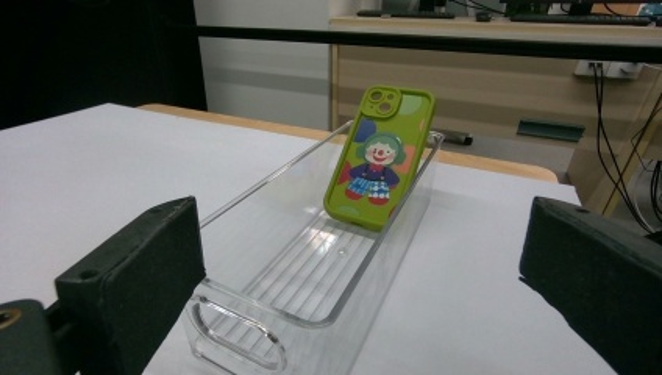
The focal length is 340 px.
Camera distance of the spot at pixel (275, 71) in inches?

65.2 inches

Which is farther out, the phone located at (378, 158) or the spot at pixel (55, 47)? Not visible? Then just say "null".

The spot at pixel (55, 47)

